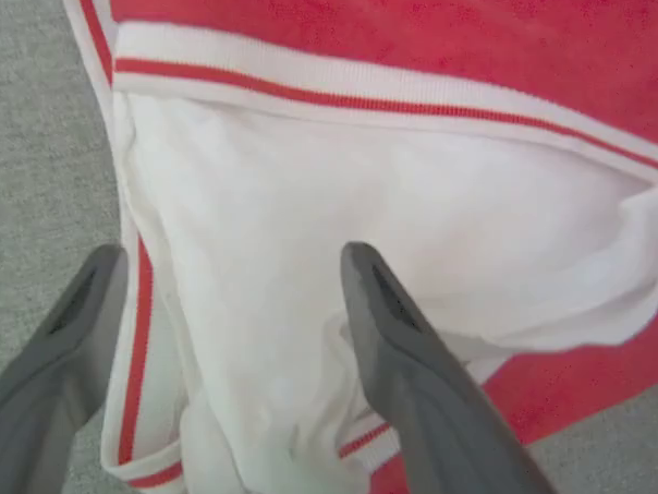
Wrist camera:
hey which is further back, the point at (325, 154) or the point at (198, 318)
The point at (325, 154), I'd say.
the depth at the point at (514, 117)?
Looks like 0.153 metres.
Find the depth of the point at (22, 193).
Maybe 0.136 metres.
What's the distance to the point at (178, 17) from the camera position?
Approximately 0.132 metres.
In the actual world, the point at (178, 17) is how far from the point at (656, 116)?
About 0.146 metres.
